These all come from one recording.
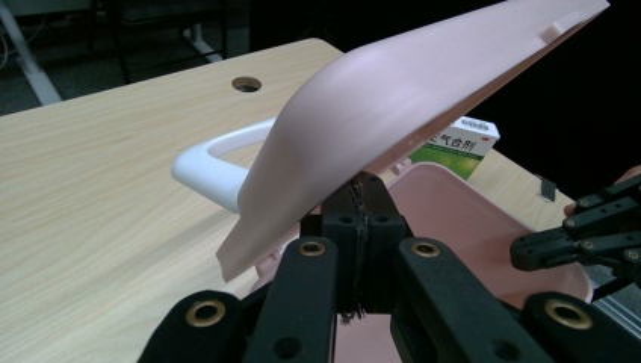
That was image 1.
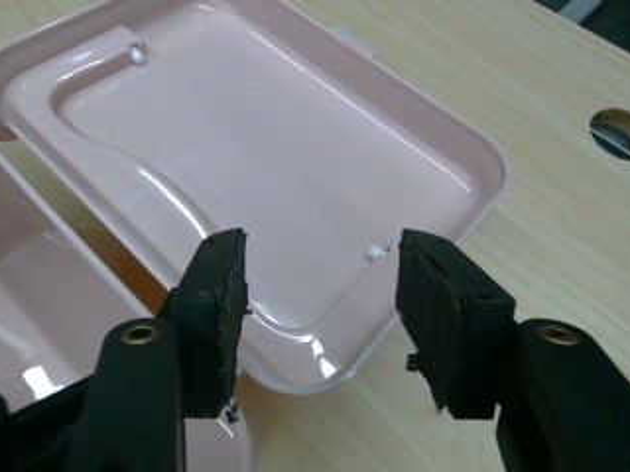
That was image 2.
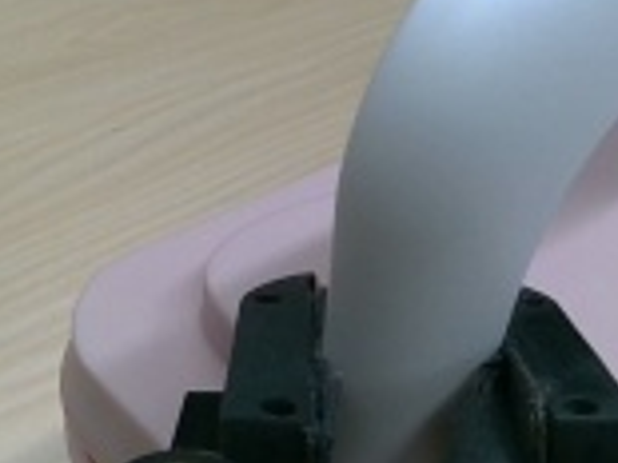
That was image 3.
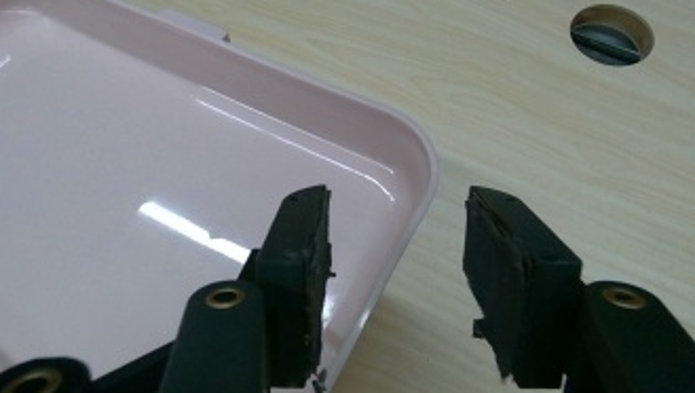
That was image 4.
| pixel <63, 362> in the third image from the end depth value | 24.8cm |
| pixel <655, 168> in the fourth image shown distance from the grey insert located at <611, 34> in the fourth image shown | 10.0cm |
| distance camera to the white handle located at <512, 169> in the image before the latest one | 8.2cm |
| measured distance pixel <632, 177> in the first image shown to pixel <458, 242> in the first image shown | 14.0cm |
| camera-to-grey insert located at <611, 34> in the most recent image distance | 28.9cm |
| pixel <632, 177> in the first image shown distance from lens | 25.1cm |
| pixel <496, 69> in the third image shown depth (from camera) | 7.9cm |
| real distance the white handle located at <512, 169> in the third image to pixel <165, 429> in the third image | 7.4cm |
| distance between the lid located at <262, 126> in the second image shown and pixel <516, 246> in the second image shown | 19.5cm |
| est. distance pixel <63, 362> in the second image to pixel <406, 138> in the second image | 23.8cm |
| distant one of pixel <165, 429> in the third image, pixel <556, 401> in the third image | Pixel <165, 429> in the third image |
